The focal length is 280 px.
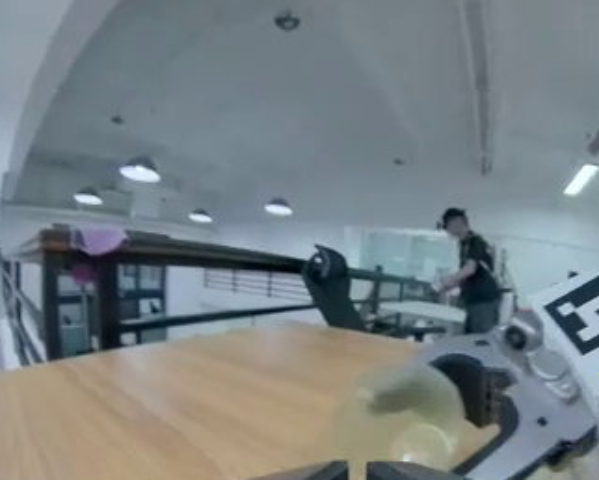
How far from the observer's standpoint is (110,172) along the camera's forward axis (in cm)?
536.1

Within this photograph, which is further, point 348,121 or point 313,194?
point 313,194

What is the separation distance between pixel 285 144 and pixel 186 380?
16.705ft

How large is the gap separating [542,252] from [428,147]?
2.795m

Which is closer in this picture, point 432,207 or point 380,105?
point 380,105

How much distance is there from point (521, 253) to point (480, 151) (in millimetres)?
2034

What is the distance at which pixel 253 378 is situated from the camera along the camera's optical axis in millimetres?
477

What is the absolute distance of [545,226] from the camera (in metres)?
4.067

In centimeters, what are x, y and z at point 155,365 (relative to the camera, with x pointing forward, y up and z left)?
(50.2, -23.1, 29.6)

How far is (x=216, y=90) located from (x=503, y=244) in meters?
5.287

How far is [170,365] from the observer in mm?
512

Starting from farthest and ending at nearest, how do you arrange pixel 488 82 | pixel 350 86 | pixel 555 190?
1. pixel 555 190
2. pixel 350 86
3. pixel 488 82

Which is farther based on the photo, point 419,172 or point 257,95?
point 419,172

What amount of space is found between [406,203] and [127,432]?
589.8cm

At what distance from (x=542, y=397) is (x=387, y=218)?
5.874 meters

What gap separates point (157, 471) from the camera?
207 millimetres

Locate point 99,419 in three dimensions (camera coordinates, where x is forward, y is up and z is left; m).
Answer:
(0.287, -0.210, 0.274)

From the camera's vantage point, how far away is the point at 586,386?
9.0 centimetres

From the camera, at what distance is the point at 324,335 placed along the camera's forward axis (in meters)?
0.896

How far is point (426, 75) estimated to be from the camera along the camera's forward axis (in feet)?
10.158

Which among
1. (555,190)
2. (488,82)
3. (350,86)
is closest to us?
(488,82)

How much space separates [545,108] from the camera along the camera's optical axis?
9.178 ft

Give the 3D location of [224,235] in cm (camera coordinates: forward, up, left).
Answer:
(689.0, 14.4, 179.2)
